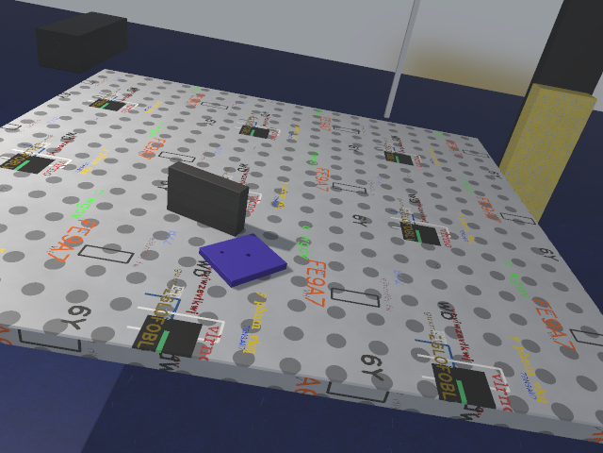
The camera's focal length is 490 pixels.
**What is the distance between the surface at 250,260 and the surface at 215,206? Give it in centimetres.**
11.1

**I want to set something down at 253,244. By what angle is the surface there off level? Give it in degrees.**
0

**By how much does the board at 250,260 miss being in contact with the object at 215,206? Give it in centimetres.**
1.5

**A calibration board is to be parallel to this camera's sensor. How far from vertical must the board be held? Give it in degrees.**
30

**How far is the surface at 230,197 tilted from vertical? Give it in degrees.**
0

